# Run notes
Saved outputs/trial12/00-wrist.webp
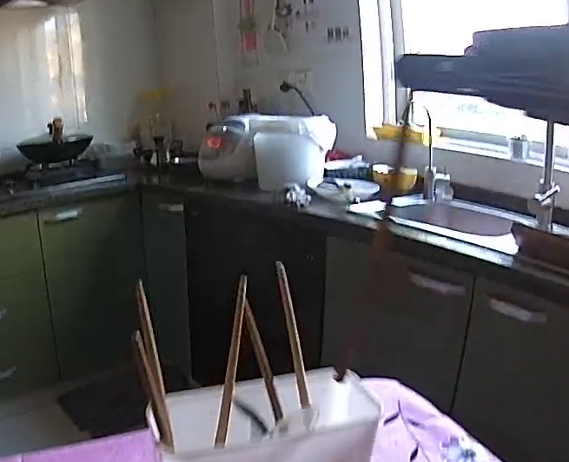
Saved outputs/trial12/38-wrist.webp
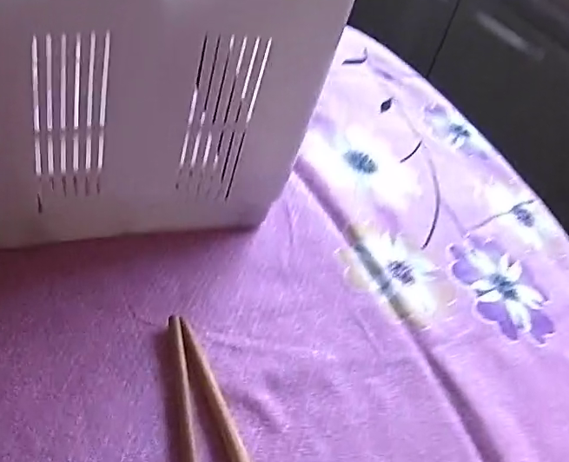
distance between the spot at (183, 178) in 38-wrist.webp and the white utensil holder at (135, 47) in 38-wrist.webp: 6 cm
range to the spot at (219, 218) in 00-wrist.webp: 160 cm
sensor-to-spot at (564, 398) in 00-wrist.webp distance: 87 cm
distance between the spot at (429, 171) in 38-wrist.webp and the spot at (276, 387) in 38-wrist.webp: 20 cm
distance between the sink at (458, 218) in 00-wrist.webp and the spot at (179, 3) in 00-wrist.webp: 161 cm
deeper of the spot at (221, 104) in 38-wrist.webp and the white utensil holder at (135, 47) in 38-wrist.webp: the spot at (221, 104) in 38-wrist.webp
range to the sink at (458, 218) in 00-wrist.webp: 143 cm
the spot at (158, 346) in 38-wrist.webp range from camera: 19 cm
